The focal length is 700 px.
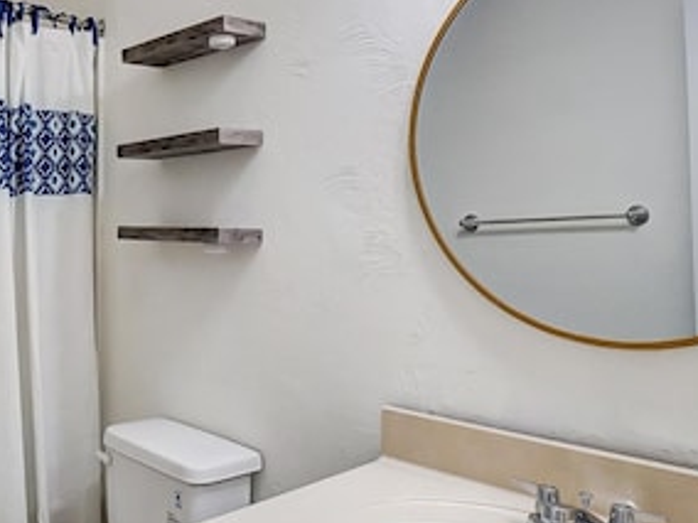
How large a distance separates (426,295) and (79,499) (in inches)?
51.8

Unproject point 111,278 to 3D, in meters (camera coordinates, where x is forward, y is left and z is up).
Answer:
(2.14, 0.75, -0.06)

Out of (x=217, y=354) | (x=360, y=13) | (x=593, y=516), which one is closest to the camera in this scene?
(x=593, y=516)

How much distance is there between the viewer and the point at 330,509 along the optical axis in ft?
3.95

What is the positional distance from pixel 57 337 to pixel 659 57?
1666mm

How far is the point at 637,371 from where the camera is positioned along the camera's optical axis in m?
1.25

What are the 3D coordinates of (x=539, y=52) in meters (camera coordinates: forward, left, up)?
(1.32, -0.32, 0.37)

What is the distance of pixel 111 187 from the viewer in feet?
7.01

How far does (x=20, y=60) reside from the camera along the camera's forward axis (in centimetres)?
188

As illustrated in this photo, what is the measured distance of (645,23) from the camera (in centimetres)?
122

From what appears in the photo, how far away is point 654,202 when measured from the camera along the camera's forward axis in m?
1.23

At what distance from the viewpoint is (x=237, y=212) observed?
1.76 meters

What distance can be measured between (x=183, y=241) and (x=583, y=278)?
909 millimetres

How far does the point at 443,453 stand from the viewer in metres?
1.40

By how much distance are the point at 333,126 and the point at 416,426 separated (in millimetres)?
638

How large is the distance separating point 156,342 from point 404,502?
0.99 meters

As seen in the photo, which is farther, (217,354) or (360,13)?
(217,354)

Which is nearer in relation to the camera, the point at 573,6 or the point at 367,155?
the point at 573,6

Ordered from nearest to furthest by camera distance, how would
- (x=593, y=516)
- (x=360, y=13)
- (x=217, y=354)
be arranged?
(x=593, y=516) < (x=360, y=13) < (x=217, y=354)

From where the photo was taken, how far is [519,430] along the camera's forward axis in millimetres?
1358

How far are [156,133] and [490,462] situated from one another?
1.25 meters

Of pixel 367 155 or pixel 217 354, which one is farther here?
pixel 217 354

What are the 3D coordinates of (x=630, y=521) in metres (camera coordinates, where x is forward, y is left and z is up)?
(1.14, -0.37, -0.36)
